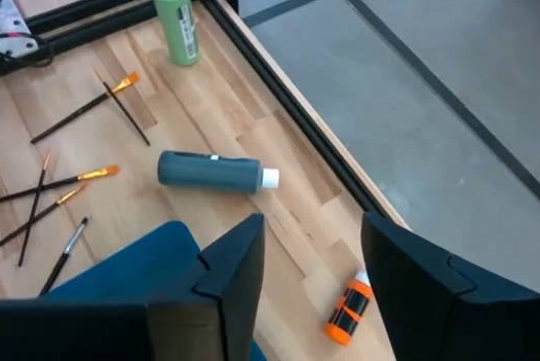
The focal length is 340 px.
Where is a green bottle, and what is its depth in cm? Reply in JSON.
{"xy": [180, 10], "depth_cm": 47.0}
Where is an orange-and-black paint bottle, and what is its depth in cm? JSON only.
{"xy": [346, 318], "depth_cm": 41.0}
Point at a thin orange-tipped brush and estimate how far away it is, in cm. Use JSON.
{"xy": [111, 170], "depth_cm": 48.4}
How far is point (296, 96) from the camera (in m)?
0.56
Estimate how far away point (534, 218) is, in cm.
149.9
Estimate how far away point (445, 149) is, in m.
1.60
